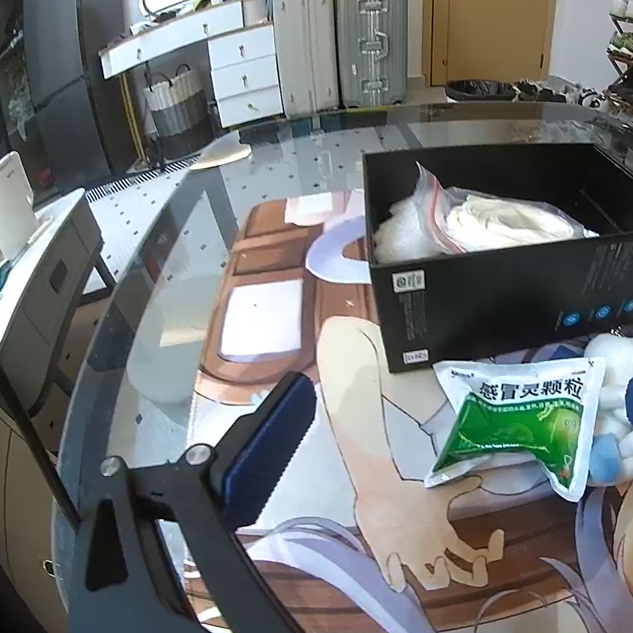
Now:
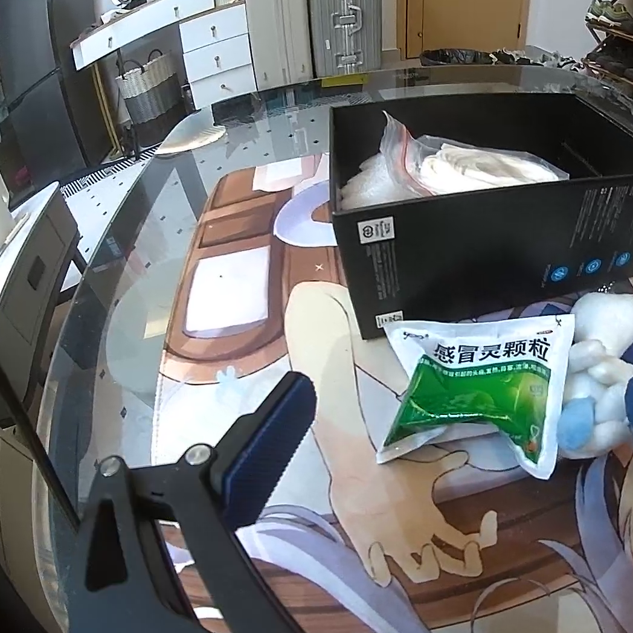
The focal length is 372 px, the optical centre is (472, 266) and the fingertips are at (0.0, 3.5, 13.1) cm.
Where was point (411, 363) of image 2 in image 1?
[458, 399]
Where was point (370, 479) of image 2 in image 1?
[391, 497]
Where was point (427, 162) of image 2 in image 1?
[453, 214]
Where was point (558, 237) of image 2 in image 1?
[571, 287]
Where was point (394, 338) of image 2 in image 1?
[443, 376]
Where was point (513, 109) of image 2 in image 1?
[534, 160]
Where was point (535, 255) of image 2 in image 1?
[550, 303]
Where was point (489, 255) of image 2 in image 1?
[508, 304]
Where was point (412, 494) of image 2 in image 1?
[429, 512]
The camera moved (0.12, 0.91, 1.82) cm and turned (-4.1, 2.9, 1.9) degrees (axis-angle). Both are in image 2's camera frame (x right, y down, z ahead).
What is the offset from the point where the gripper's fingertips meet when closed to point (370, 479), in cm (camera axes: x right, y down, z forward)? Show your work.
Same point in image 1: (391, 497)
Lens distortion: too large to triangulate
Estimated depth ≈ 12.5 cm
Right of the camera ≈ -4.0 cm
Down from the camera ≈ 8.4 cm
From the fingertips = (right, down, depth) - fingertips = (-4.0, 8.4, 12.5) - (0.0, 3.5, 13.1) = (-4.0, 4.9, -0.6) cm
Between the fingers? no
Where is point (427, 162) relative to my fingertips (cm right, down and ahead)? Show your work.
Same point in image 1: (453, 214)
Lens distortion: too large to triangulate
Estimated depth ≈ 17.1 cm
Right of the camera = (x - centre x) * depth / focal length = (427 - 472) * 17.1 / 372 = -2.1 cm
Down from the camera = (y - centre y) * depth / focal length = (162 - 266) * 17.1 / 372 = -4.8 cm
From the fingertips = (right, down, depth) - fingertips = (-2.1, -4.8, 17.1) - (0.0, 3.5, 13.1) = (-2.1, -8.3, 4.0) cm
Between the fingers? no
